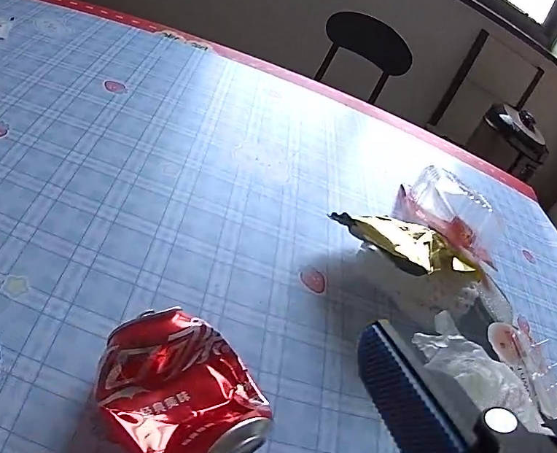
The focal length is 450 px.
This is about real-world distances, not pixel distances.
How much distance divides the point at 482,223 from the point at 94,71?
1.555 ft

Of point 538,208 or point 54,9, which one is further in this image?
point 538,208

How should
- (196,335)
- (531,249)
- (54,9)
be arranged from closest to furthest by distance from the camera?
1. (196,335)
2. (54,9)
3. (531,249)

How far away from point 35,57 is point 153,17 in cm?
94.5

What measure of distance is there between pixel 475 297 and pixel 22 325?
0.374 metres

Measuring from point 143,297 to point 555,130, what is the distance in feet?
6.561

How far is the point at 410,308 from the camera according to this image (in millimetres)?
383

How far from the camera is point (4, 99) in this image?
0.382 metres

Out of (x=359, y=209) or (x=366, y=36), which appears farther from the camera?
(x=366, y=36)

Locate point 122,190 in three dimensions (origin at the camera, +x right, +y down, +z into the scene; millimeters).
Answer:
(-133, -30, 367)

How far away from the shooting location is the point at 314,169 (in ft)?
1.674

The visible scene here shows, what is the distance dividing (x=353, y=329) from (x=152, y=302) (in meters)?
0.168

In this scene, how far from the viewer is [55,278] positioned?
28.4 centimetres

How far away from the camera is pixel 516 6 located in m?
1.483

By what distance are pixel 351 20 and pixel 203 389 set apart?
1069 mm

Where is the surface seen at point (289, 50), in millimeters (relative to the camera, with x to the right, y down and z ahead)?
(54, -575, 1411)

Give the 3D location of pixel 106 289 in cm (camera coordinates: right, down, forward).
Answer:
(-11.9, 4.5, 29.8)

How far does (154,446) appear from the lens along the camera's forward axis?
0.204m

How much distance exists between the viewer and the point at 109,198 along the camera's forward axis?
355mm

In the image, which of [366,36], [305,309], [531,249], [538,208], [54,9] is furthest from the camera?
[366,36]

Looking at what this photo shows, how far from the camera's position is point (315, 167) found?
51.4 centimetres

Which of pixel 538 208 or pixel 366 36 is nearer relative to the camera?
pixel 538 208

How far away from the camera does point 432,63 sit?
1482 mm
